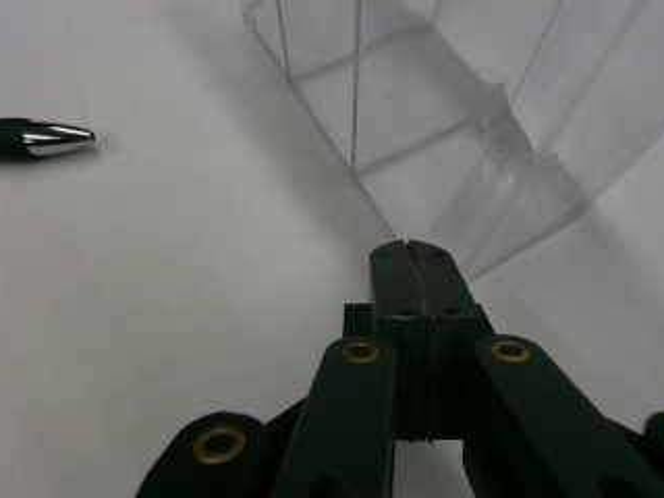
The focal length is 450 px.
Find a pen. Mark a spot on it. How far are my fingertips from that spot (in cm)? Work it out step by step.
Where the fingertips would meet: at (401, 283), depth: about 11.2 cm
Pen: at (13, 140), depth: about 12.3 cm
Ahead = object depth - fingertip depth = 12.3 - 11.2 = 1.1 cm
Right of the fingertips: about -10.6 cm
Down from the fingertips: about -3.9 cm
Distance = sqrt(ahead^2 + right^2 + down^2) = sqrt(1.1^2 + (-10.6)^2 + (-3.9)^2) = 11.3 cm
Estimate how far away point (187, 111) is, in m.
0.14
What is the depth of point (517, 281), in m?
0.12
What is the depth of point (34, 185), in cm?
12.7
